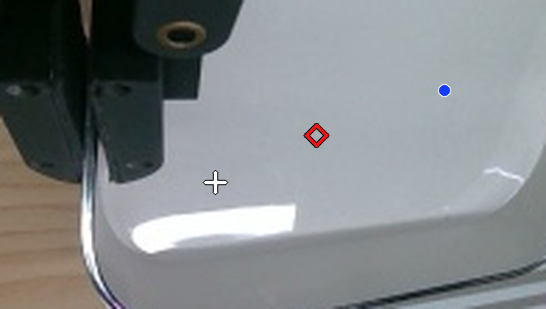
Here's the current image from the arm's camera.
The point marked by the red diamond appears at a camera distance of 16.6 centimeters.
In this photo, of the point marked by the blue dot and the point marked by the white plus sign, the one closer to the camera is the point marked by the white plus sign.
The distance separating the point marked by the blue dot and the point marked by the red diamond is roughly 4.0 centimeters.
